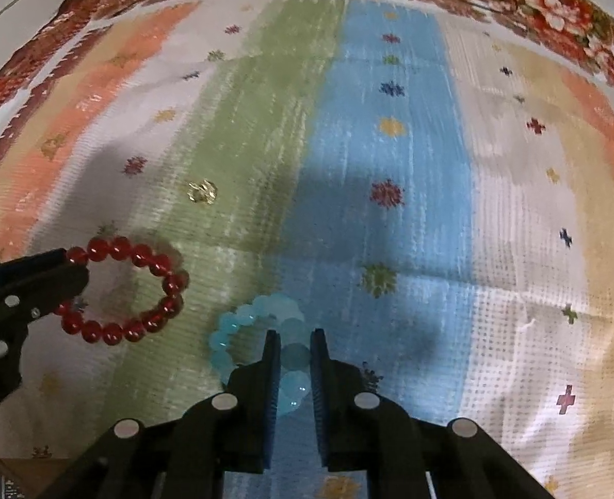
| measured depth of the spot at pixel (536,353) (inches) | 5.8 |
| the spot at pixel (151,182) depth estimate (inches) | 8.3 |
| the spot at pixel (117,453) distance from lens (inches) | 2.0 |
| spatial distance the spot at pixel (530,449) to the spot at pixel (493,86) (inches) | 12.6 |
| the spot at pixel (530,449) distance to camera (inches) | 4.9 |
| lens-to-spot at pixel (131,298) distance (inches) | 6.8 |
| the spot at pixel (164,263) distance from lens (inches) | 6.6 |
